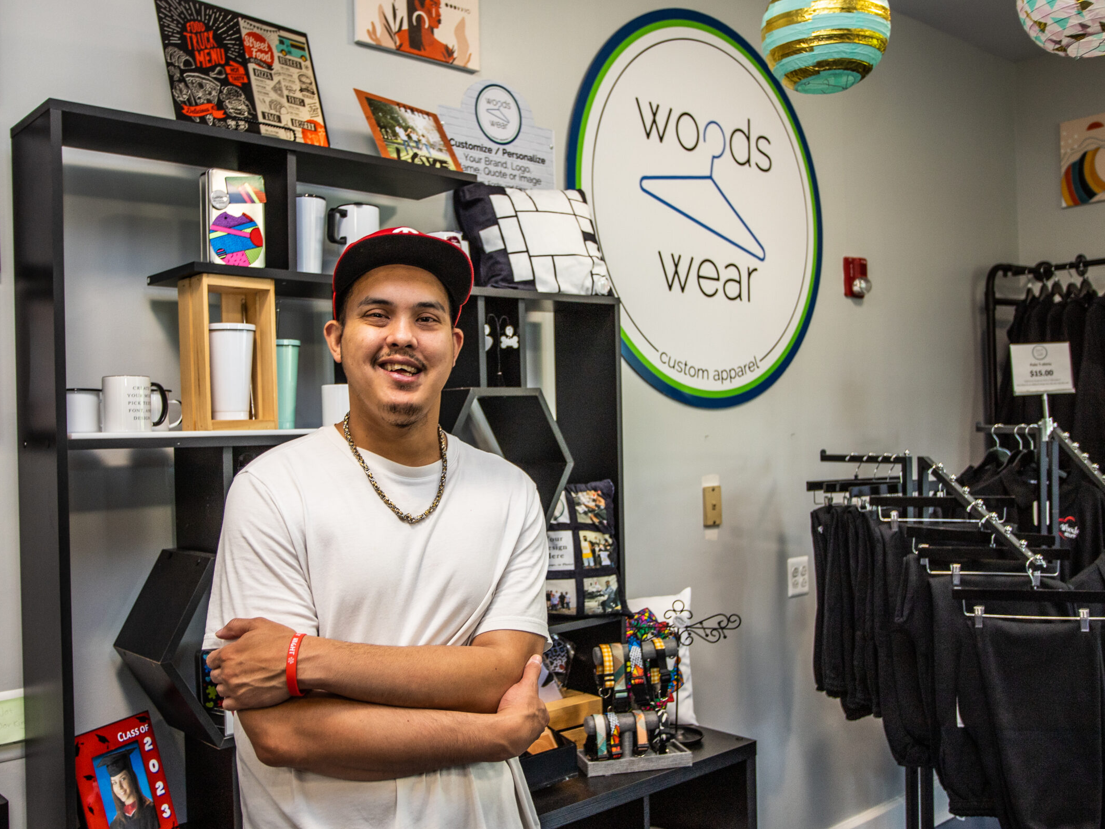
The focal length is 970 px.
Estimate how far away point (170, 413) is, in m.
1.712
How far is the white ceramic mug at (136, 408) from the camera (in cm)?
162.2
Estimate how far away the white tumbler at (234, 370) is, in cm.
169.6
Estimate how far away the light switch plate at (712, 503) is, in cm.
293.0
